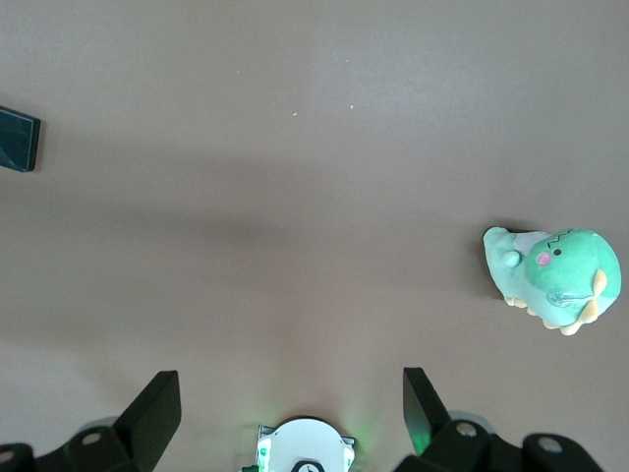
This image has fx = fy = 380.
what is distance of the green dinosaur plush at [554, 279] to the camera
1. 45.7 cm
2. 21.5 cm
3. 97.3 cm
1
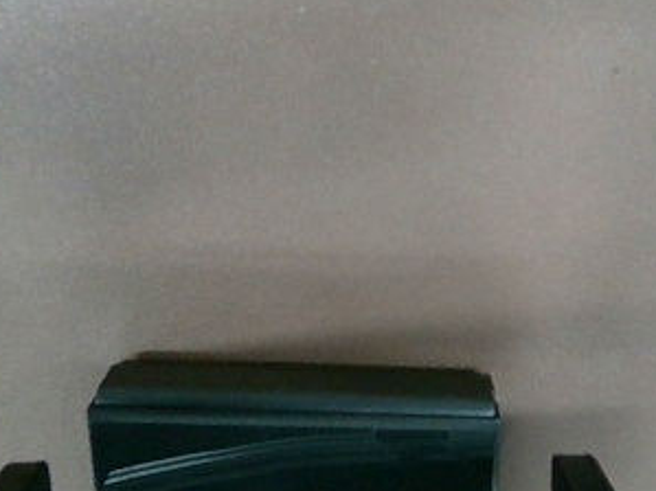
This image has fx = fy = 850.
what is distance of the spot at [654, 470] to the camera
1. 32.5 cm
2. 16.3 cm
2
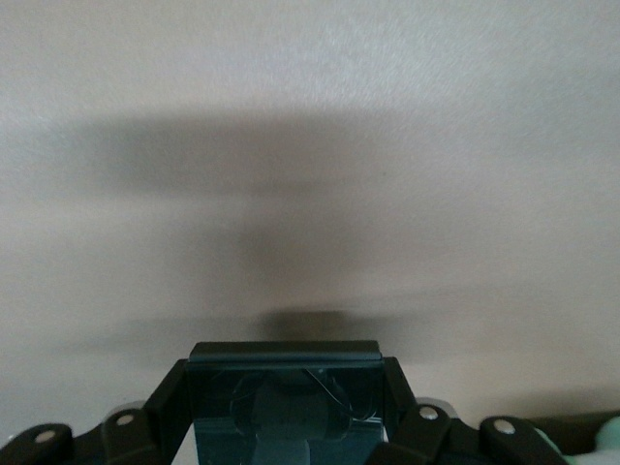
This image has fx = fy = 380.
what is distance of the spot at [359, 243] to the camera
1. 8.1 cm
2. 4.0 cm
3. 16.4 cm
3
